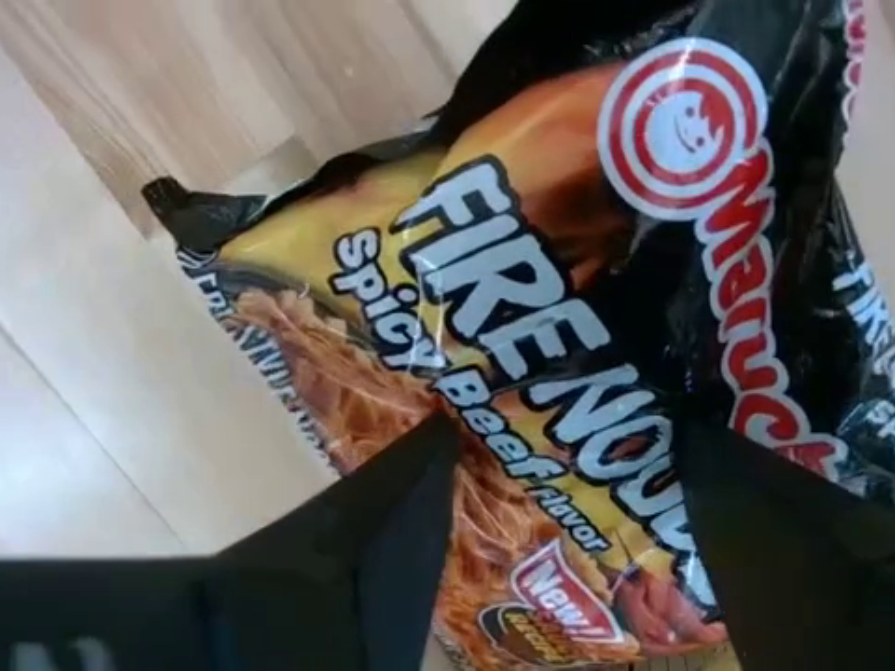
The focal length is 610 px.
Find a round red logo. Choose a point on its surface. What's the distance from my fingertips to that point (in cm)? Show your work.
Where the fingertips would meet: at (575, 439), depth: about 10.9 cm
Round red logo: at (681, 123), depth: about 7.9 cm
Forward = object depth - fingertip depth = 7.9 - 10.9 = -3.0 cm
Right of the fingertips: about 1.1 cm
Down from the fingertips: about -4.6 cm
Distance = sqrt(forward^2 + right^2 + down^2) = sqrt((-3.0)^2 + 1.1^2 + (-4.6)^2) = 5.6 cm
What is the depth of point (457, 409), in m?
0.099
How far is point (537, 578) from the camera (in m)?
0.113
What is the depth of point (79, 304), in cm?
14.1
